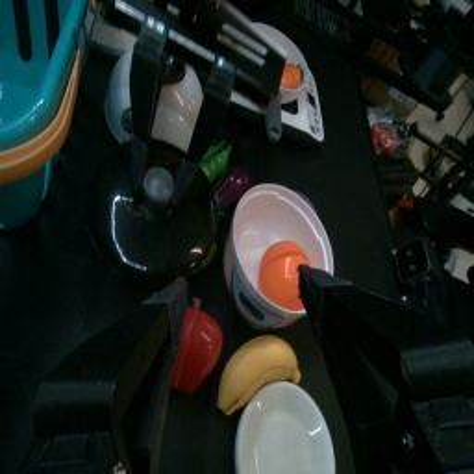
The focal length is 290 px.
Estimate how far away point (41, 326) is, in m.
0.233
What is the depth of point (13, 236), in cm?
25.1
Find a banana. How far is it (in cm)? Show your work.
Position in the image: (260, 361)
Edge pixels: (219, 386), (293, 352)
Size in the image = √((293 − 219)² + (386 − 352)²) = 81 px
Physical size ≈ 7.3 cm
Distance from the camera = focal length × physical size ÷ size in the image = 290 × 7.3 ÷ 81 = 26.1 cm
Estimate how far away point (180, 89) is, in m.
0.304
